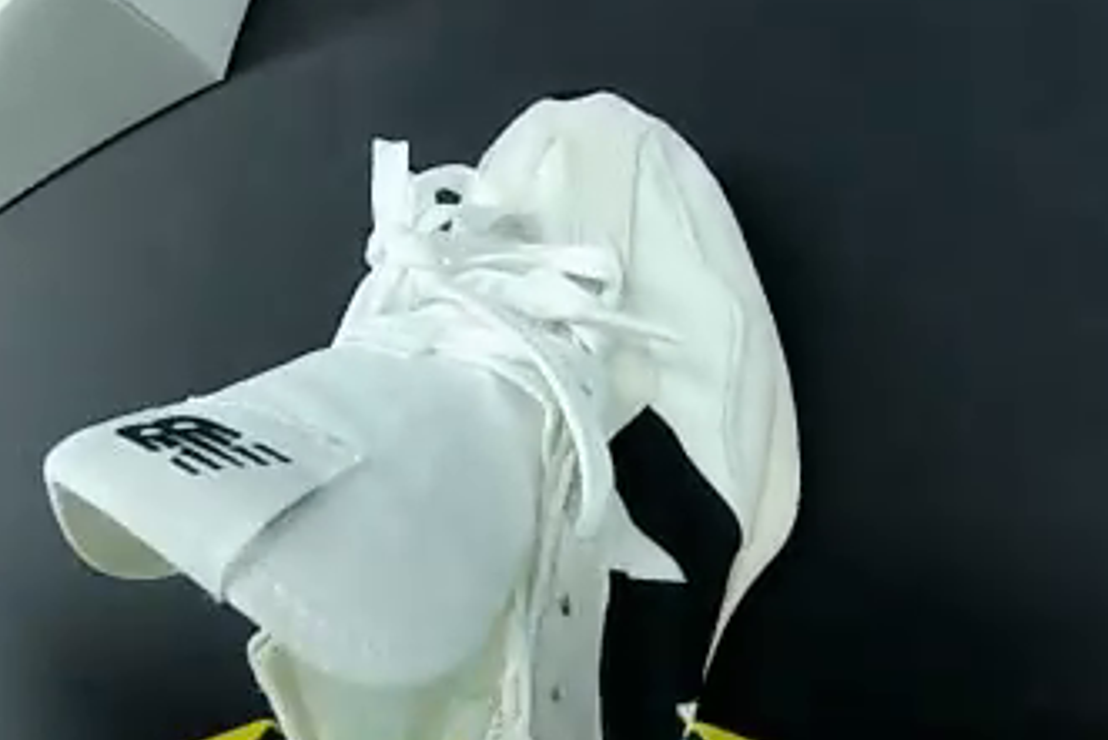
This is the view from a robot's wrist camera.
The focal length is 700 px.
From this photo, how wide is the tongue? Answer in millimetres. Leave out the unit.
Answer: 58
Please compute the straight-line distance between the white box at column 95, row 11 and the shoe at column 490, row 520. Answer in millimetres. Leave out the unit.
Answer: 380
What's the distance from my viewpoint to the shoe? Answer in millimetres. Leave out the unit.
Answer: 103
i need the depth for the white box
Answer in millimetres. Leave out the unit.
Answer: 278
